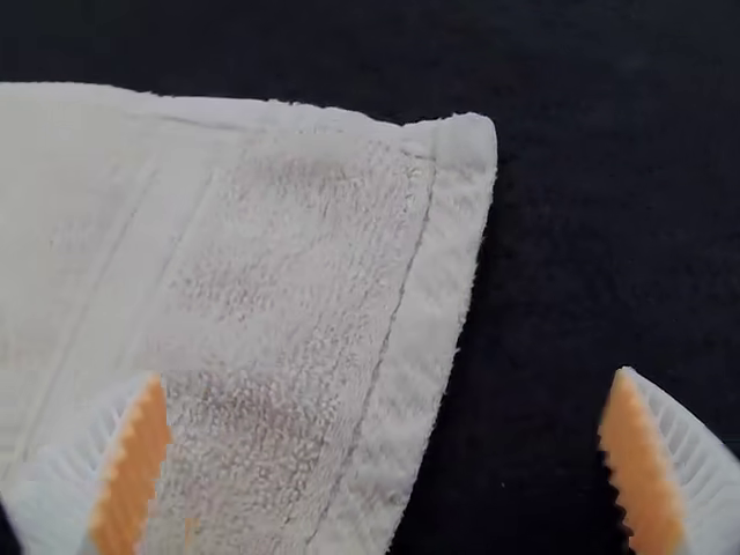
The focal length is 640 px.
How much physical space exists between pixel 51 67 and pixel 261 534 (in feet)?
0.61

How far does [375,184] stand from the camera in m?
0.14

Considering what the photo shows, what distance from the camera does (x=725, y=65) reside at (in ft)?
0.49

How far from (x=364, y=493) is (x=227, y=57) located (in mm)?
133

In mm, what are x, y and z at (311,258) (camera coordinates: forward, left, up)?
(140, 15, 7)

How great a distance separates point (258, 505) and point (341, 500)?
17 millimetres

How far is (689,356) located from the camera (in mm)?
119

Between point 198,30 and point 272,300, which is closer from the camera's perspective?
point 272,300

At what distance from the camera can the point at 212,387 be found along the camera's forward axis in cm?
12.8

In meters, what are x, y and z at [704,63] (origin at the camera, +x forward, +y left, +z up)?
(0.151, -0.095, 0.067)

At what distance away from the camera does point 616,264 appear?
0.13 meters

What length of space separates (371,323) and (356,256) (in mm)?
16

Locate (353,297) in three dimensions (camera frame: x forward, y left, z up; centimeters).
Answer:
(13.5, 0.5, -0.1)

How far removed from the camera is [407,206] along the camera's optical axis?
0.464 ft

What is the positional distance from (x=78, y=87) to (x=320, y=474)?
0.507 ft

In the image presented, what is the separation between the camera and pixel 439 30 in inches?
6.65

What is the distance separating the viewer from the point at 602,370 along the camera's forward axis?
122mm

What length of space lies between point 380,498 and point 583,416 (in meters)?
0.04

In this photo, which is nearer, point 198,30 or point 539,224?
point 539,224

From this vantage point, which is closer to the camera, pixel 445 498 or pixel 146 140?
pixel 445 498

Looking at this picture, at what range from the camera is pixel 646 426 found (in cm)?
9.8
